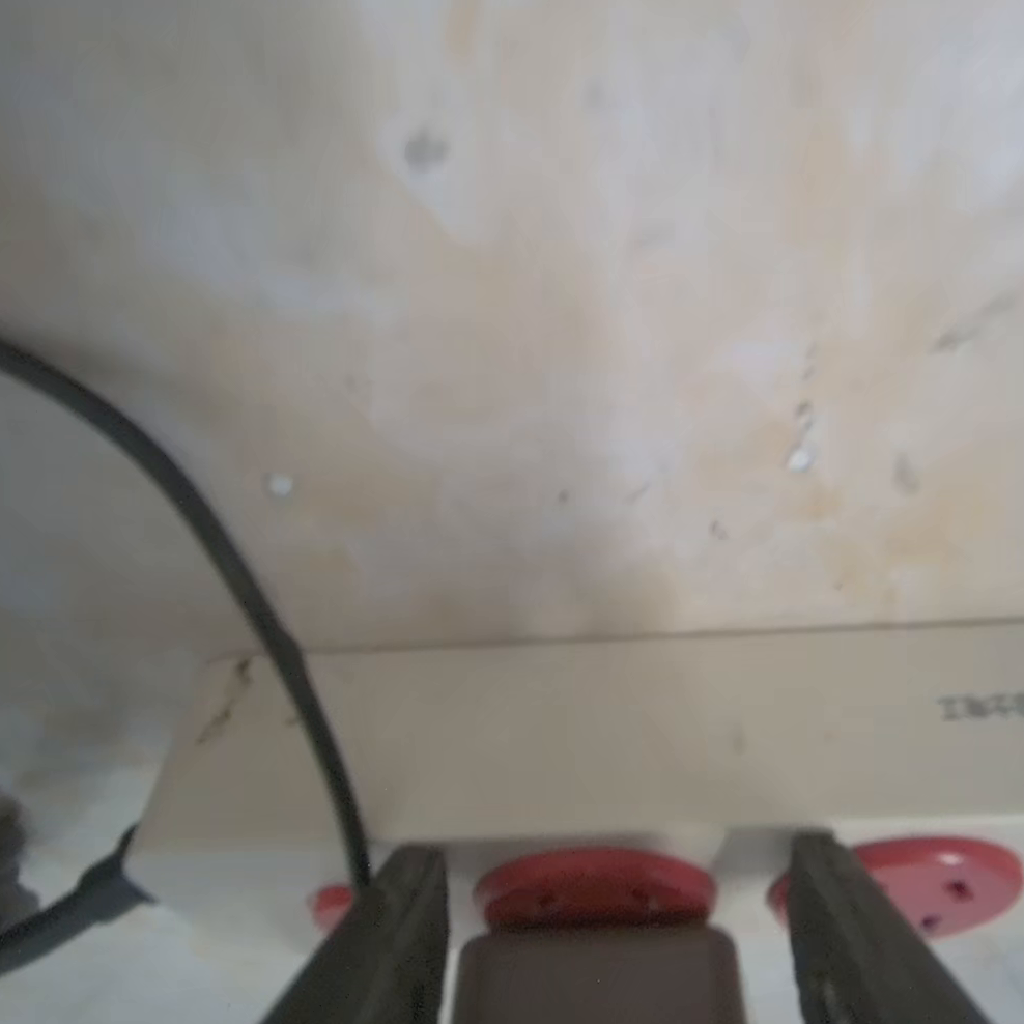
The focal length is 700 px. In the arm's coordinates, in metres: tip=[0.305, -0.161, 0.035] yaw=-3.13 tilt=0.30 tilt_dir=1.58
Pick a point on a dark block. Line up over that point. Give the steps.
Dark block: at (592, 987)
Spot straight below the gripper: (601, 865)
Gap right in the picture ≈ -0.001 m
Gap up in the picture ≈ -0.010 m
Picture right, in the arm's axes = (cos(yaw), sin(yaw)) = (cos(-3.13), sin(-3.13)) = (-1.000, -0.012)
Picture up, in the arm's axes = (-sin(yaw), cos(yaw)) = (0.012, -1.000)
Move = gap right · picture right + gap up · picture up = -0.001 · (-1.000, -0.012) + (-0.010) · (0.012, -1.000) = (0.001, 0.010) m
Goal = tip + move = (0.305, -0.161) + (0.001, 0.010) = (0.306, -0.151) m
Length of the move = √(0.001² + 0.010²) = 0.010 m
Already lined up (within 0.02 m)? 0.010 < 0.02, so yes
